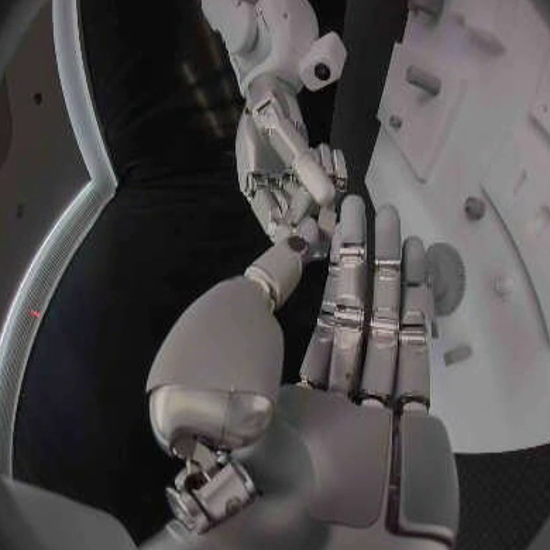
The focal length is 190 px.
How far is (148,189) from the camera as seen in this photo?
4.535 ft

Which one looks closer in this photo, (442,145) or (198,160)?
(442,145)

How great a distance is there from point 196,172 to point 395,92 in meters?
1.52

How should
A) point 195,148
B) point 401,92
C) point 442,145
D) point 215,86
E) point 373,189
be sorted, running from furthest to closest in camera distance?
point 195,148 → point 215,86 → point 373,189 → point 401,92 → point 442,145

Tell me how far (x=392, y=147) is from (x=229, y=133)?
4.021 feet

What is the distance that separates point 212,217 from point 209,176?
15.58 inches

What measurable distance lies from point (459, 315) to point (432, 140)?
14.6 centimetres

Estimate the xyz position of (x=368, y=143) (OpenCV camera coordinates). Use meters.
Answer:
(0.182, -0.211, 0.312)

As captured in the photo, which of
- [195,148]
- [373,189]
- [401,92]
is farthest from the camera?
[195,148]

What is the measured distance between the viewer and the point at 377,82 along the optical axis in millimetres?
242

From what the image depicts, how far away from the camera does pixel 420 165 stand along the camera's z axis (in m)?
0.16

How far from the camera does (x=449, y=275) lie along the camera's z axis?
0.13 m

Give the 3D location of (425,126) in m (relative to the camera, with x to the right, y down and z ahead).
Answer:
(0.160, -0.132, 0.141)

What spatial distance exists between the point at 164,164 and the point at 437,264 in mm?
1799

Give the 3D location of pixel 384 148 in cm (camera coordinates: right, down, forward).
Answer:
(17.6, -16.7, 25.2)

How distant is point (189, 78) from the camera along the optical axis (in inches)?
34.53

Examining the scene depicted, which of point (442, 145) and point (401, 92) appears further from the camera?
point (401, 92)

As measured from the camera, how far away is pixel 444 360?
115 mm

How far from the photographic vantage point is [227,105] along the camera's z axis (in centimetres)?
101.5

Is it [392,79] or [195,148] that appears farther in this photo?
[195,148]

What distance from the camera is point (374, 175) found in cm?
29.8

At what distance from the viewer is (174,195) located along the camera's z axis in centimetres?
128.8

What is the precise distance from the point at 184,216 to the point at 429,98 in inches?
51.00
